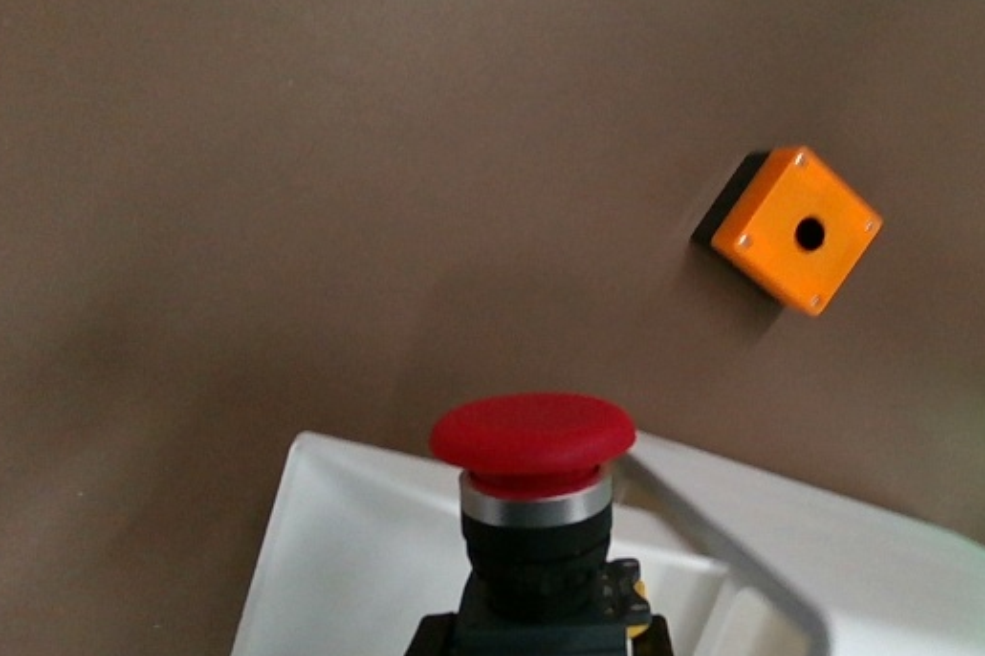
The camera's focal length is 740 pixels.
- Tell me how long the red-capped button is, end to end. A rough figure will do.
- It's 4 cm long.
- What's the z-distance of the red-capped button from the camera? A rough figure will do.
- The camera is 13 cm from the red-capped button.
